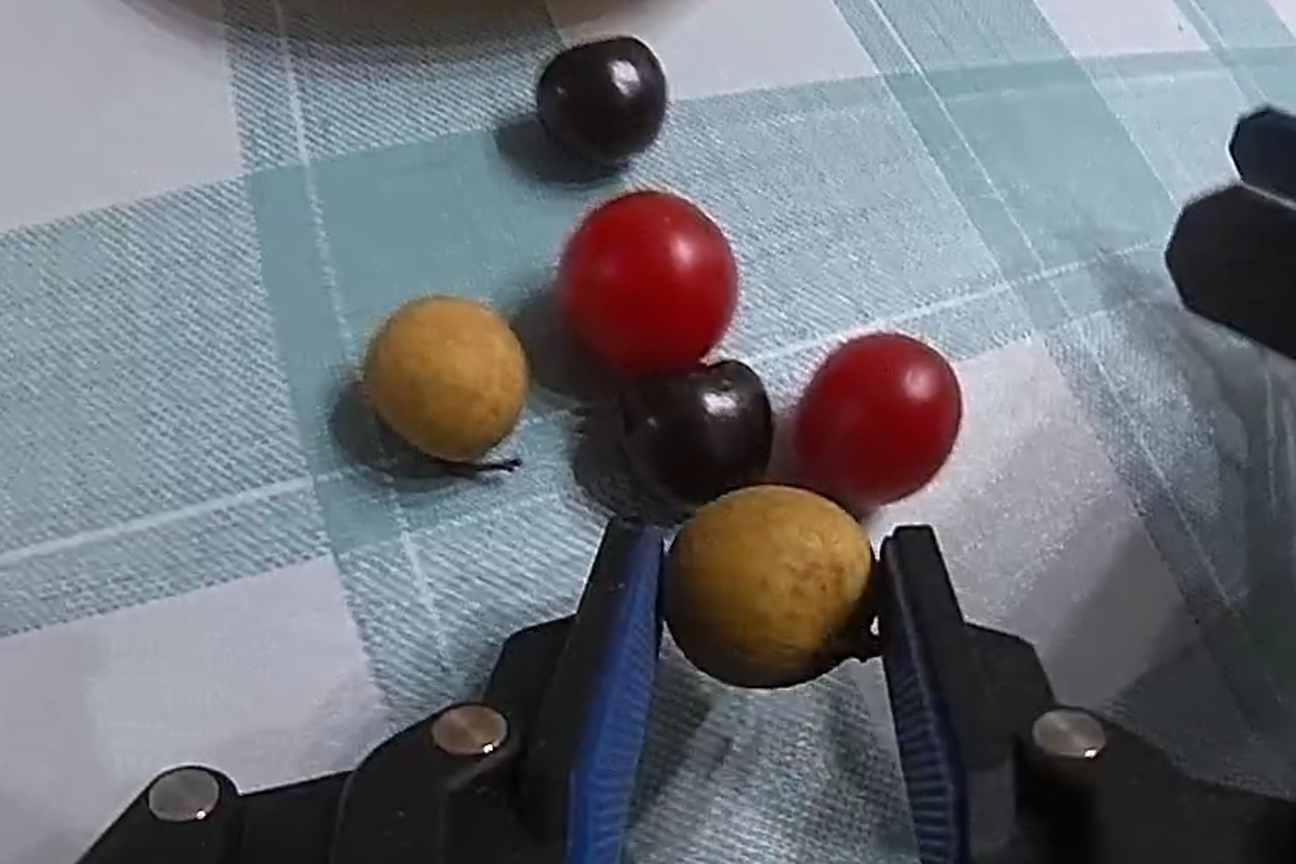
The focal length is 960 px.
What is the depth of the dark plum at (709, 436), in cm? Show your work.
True size: about 2.4 cm
Edge pixels: (624, 453), (774, 424)
Apparent size = sqrt((774 - 624)^2 + (453 - 424)^2) = 153 px
Depth = focal length * true size / apparent size = 960 * 2.4 / 153 = 15.1 cm
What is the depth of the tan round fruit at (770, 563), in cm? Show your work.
True size: about 2.6 cm
Edge pixels: (760, 689), (777, 486)
Apparent size = sqrt((777 - 760)^2 + (689 - 486)^2) = 204 px
Depth = focal length * true size / apparent size = 960 * 2.6 / 204 = 12.2 cm
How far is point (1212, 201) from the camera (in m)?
0.117
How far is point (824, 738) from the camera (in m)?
0.147
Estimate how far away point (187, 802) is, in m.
0.064
